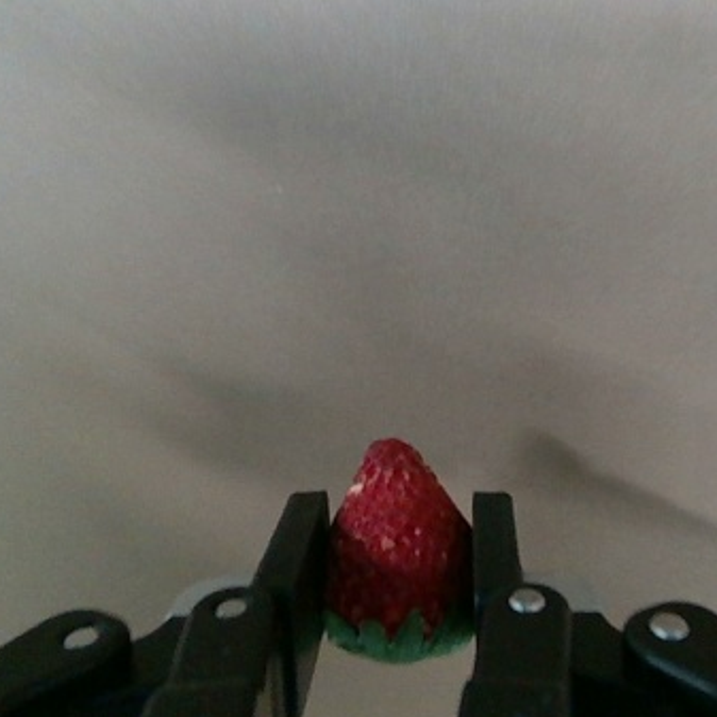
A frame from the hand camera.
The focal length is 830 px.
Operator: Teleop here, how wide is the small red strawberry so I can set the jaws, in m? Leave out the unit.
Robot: 0.024
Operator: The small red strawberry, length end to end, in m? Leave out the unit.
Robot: 0.037
